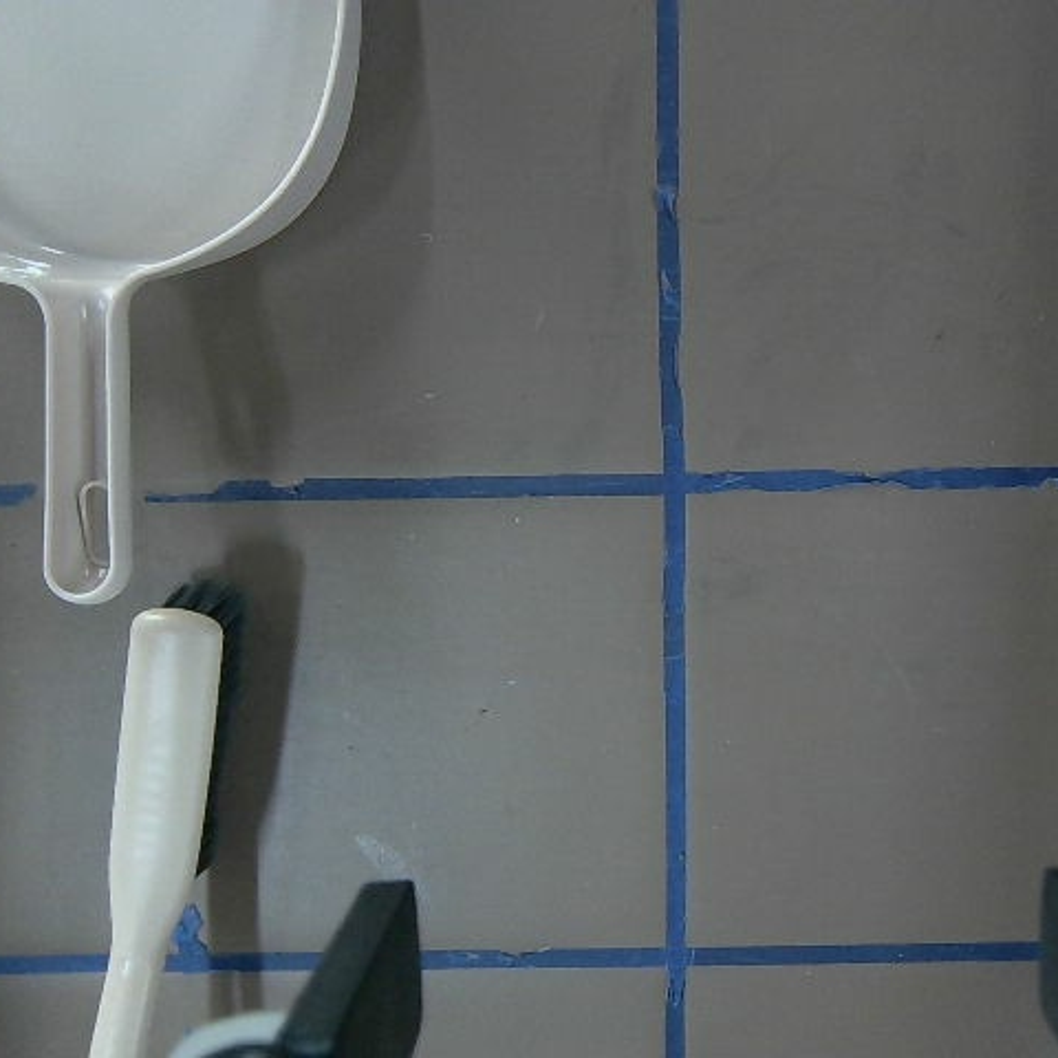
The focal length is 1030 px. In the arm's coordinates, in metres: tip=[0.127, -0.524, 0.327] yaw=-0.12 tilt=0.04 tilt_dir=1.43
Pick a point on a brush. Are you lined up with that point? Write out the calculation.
Brush: pixel (159, 816)
Going straight down, the gripper lands at: (672, 601)
Gap right in the image ≈ -0.228 m
Gap up in the image ≈ -0.084 m
Image right, in the arm's axes = (cos(yaw), sin(yaw)) = (cos(-0.12), sin(-0.12)) = (0.993, -0.120)
Image up, in the arm's axes = (-sin(yaw), cos(yaw)) = (0.120, 0.993)
Move = gap right * image right + gap up * image up = -0.228 * (0.993, -0.120) + (-0.084) * (0.120, 0.993) = (-0.236, -0.056) m
Goal = tip + move = (0.127, -0.524) + (-0.236, -0.056) = (-0.109, -0.580) m
Length of the move = sqrt((-0.236)^2 + (-0.056)^2) = 0.243 m
Lined up (within 0.02 m)? 0.243 >= 0.02, so no
